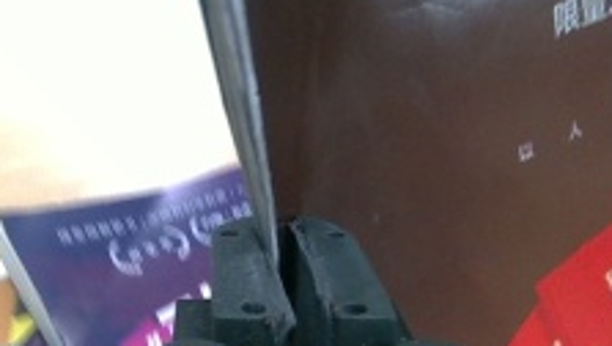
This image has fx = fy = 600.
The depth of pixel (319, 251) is 97mm.
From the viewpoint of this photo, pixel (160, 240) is 205mm away.
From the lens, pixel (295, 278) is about 100mm away.
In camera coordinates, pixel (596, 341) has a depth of 179mm.
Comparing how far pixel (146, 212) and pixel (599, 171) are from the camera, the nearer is pixel (599, 171).
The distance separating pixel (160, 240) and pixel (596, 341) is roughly 138mm.
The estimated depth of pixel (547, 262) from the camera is 176mm.
